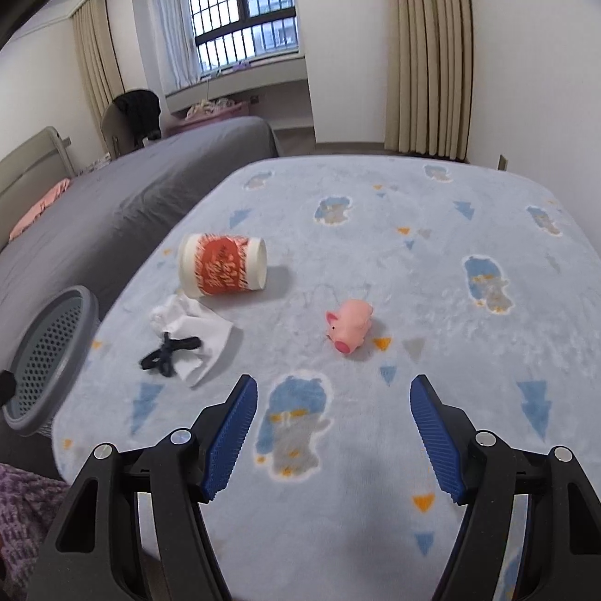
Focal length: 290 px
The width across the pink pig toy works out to 40 mm.
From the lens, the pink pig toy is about 221 mm away.
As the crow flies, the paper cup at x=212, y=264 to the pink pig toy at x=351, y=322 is 144 mm.
